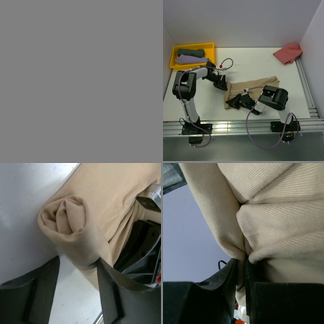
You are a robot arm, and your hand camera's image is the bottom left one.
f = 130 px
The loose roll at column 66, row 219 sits 5.4 centimetres from the gripper's fingertips.
